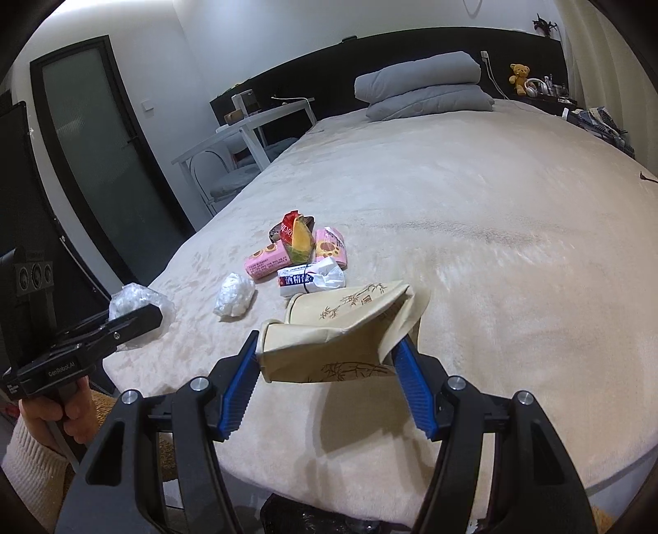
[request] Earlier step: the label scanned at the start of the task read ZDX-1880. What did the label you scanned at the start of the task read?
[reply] The label I scanned at the start read ZDX-1880.
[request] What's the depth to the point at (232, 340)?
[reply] approx. 27.6 cm
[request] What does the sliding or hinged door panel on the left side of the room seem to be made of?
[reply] Frosted glass, dark frame
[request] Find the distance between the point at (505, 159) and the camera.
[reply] approx. 38.6 cm
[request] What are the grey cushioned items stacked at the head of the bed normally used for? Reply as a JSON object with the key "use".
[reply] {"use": "resting the head on while sleeping"}
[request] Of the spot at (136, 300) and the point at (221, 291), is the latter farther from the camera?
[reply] yep
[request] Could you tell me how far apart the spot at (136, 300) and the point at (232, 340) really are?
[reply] approx. 14.4 cm
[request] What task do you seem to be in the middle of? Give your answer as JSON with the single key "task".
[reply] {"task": "handling a beige bag above a bed, possibly to pack or tidy the small items lying there"}
